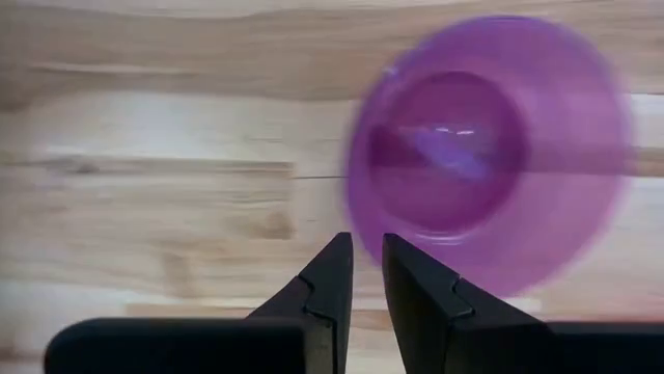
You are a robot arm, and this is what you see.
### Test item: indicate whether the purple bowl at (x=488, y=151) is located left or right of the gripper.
right

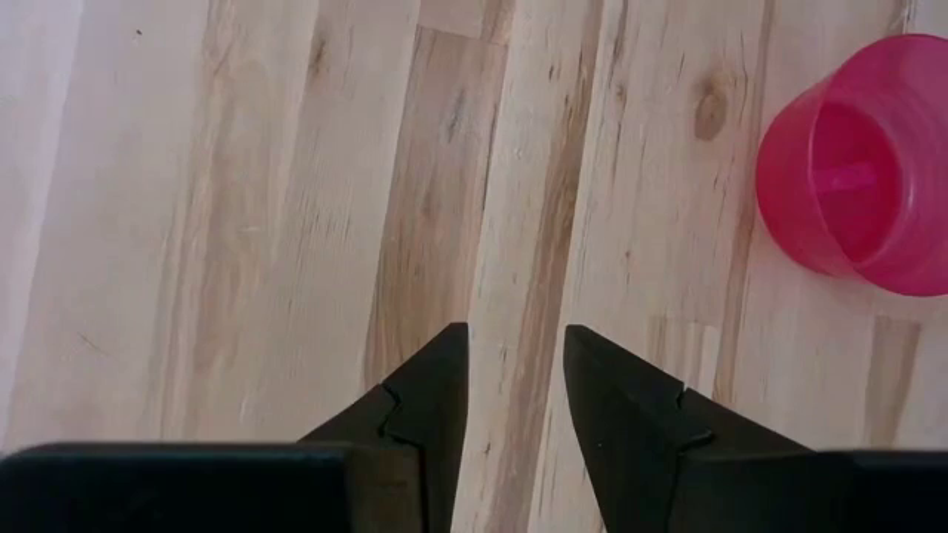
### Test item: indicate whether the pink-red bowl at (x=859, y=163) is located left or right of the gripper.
right

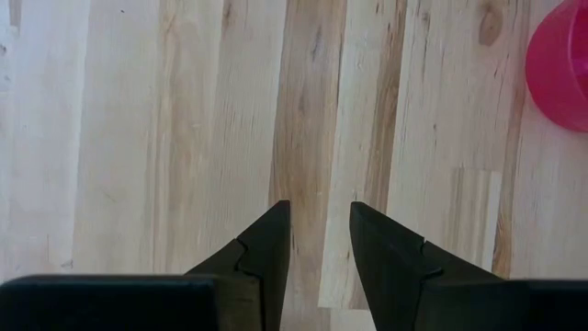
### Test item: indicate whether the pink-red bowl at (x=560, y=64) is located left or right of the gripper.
right

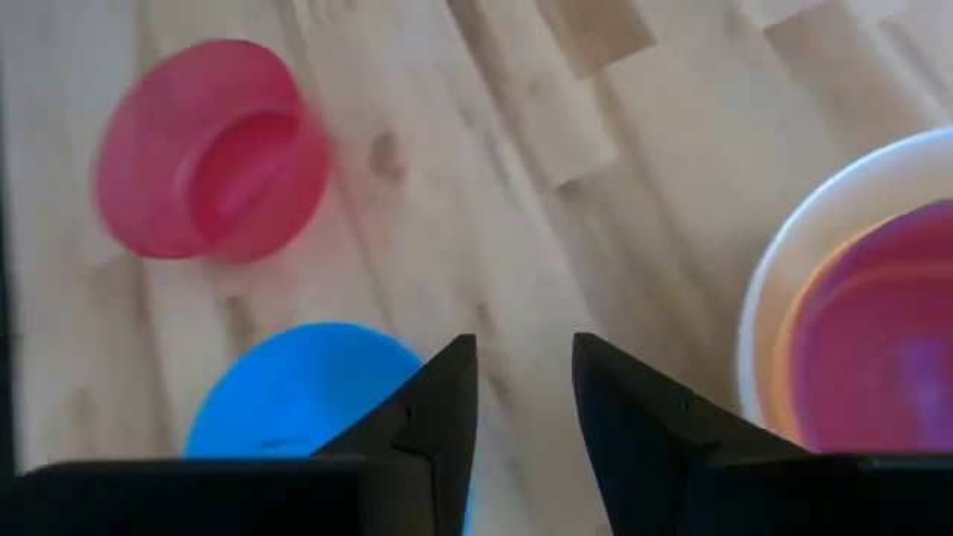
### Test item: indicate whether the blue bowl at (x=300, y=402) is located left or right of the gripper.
left

